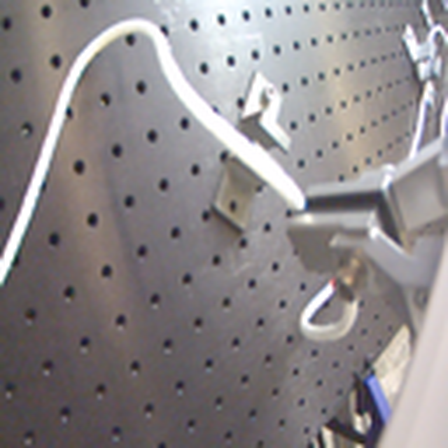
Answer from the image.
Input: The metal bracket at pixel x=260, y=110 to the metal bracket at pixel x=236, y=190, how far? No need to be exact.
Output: Approx. 5cm
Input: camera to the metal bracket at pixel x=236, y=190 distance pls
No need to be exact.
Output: Approx. 26cm
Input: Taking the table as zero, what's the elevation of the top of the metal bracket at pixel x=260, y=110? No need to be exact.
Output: Approx. 3cm
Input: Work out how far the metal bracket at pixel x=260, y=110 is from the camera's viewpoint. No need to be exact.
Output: Approx. 24cm
